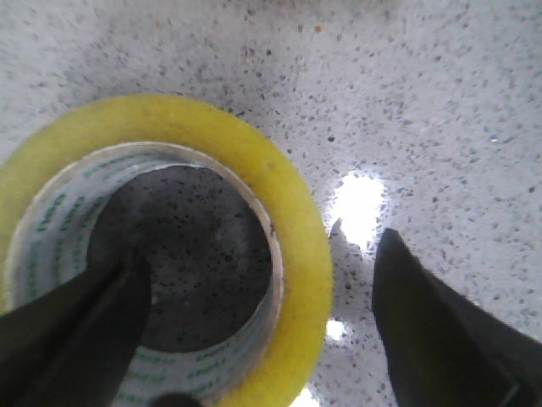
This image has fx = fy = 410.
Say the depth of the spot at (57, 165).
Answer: ~12.6 centimeters
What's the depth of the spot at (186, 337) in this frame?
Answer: ~16.9 centimeters
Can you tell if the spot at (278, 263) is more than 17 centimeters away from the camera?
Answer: no
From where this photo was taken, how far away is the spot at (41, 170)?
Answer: ~12.6 centimeters
